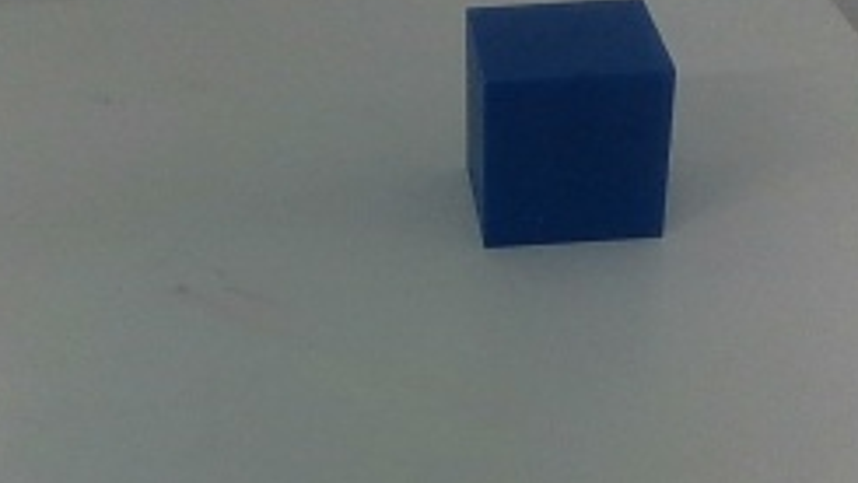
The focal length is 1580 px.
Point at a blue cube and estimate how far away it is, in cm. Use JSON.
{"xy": [569, 75], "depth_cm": 42.0}
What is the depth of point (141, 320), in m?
0.430
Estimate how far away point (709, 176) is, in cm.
47.8
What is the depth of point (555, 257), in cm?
44.4
